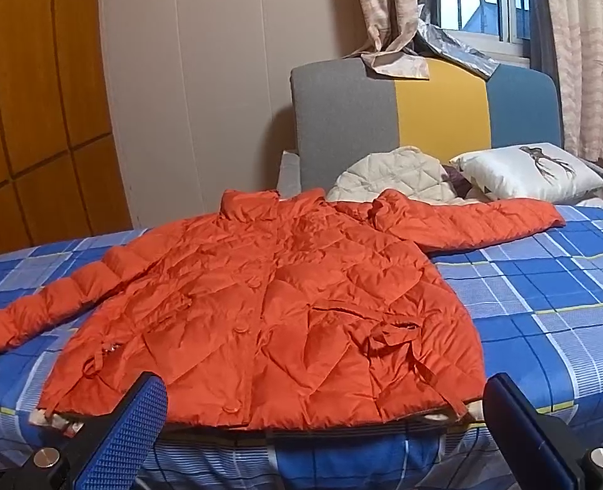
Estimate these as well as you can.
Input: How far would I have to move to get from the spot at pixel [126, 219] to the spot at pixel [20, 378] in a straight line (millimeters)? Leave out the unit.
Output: 1583
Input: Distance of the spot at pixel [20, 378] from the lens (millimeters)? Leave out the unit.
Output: 413
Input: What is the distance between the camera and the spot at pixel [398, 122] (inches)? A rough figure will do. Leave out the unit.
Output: 54
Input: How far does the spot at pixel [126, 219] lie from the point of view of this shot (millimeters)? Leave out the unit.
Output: 1874
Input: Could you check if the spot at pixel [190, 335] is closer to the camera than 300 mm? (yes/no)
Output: no
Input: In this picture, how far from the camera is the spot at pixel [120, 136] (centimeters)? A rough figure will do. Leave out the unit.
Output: 177
